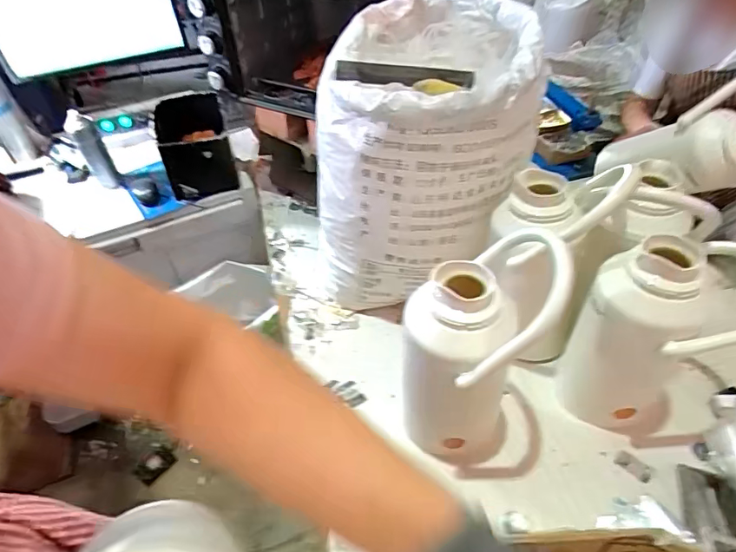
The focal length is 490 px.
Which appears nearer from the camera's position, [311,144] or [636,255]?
[636,255]

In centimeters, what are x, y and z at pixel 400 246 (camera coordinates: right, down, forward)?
(6.0, -5.5, 90.1)

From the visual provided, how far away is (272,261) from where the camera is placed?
123.4 cm

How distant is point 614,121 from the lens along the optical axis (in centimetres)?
171.6

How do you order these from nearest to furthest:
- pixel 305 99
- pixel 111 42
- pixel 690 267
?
pixel 690 267 → pixel 305 99 → pixel 111 42

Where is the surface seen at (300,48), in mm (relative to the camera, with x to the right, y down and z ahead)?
(-170, -578, 1250)

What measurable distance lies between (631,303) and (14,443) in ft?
6.357

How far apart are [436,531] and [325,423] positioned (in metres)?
0.099

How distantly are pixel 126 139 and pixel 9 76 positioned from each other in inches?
12.53

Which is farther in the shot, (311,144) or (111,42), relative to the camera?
(111,42)

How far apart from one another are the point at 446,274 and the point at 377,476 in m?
0.386

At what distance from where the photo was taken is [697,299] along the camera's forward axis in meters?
0.639

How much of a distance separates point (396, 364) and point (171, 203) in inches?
29.67

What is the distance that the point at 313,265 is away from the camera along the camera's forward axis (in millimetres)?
1215

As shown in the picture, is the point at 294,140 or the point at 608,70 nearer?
the point at 294,140

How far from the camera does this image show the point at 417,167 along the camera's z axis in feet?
2.539

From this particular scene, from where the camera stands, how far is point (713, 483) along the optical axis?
76.7 centimetres

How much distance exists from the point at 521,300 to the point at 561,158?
80.4cm

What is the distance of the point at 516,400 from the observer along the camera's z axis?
907mm

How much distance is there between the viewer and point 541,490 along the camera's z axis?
81.3 centimetres

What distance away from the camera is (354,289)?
1.035 metres

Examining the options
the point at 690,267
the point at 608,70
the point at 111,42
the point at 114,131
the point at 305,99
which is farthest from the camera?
the point at 608,70

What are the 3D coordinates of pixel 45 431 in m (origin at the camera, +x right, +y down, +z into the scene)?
(-1.154, 0.558, 1.783)
